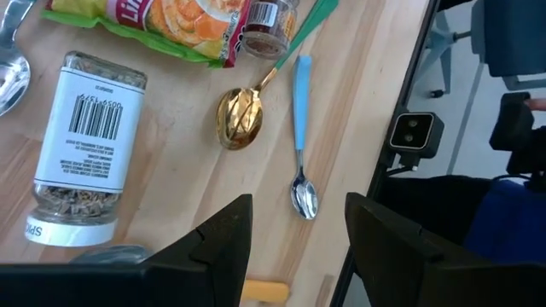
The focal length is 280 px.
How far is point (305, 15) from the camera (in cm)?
26.7
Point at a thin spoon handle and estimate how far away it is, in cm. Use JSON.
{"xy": [302, 71], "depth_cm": 25.4}
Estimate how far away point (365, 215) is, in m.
0.087
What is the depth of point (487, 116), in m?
2.093
